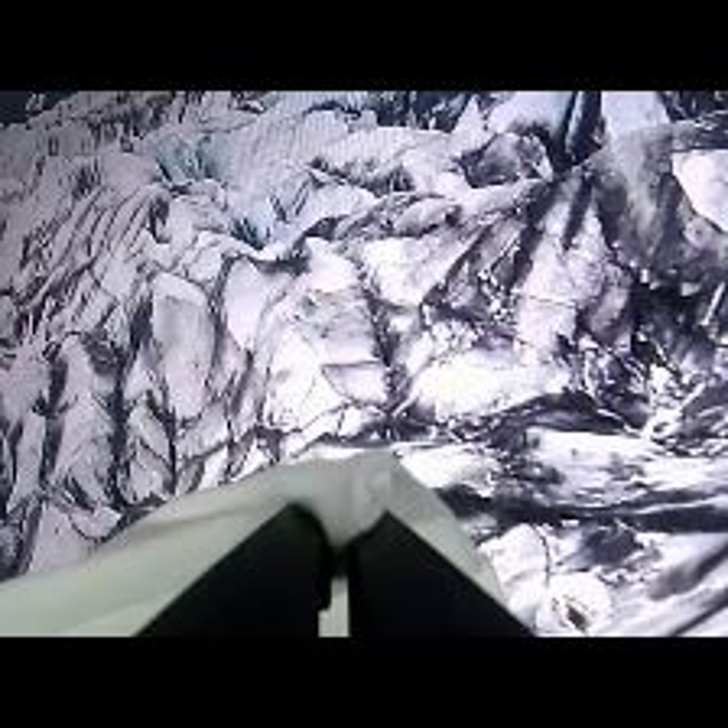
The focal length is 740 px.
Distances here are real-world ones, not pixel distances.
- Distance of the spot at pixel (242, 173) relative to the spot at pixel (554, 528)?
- 17.8 cm
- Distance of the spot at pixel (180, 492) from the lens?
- 28.9 cm
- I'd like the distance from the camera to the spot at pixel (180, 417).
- 29.2 cm
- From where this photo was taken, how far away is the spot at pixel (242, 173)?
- 29.6 cm
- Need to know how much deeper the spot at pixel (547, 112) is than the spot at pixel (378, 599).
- 14.9 cm
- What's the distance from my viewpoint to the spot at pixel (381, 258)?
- 27.2 cm
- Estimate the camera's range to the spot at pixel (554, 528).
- 24.2 cm
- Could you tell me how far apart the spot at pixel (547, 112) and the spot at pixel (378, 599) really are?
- 21.0 cm
